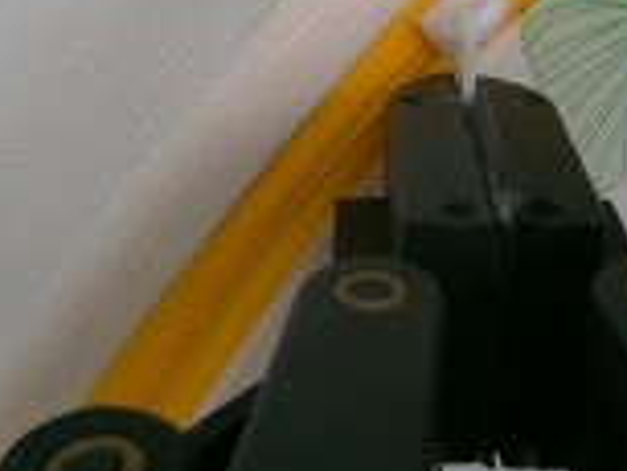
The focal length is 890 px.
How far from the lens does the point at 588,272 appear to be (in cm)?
8.1

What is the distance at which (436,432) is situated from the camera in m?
0.064

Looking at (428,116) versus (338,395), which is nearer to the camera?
(338,395)

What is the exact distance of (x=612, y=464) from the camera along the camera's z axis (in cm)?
7.3

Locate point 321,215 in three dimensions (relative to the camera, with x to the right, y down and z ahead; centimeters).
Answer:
(0.1, -0.3, 11.6)

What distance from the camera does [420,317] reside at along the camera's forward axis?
0.233 feet

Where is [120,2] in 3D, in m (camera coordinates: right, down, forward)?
(-0.022, -0.027, 0.103)

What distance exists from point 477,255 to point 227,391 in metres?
0.040

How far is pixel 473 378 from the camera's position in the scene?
84 millimetres

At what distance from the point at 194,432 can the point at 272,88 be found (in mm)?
54

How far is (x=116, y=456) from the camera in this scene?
6.3 cm

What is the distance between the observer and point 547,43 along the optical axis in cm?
14.9

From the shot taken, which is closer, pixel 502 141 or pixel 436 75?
pixel 502 141

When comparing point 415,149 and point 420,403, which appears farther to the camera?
point 415,149

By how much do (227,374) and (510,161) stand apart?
4.2cm

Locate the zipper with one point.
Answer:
(366, 108)

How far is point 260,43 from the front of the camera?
11.1cm
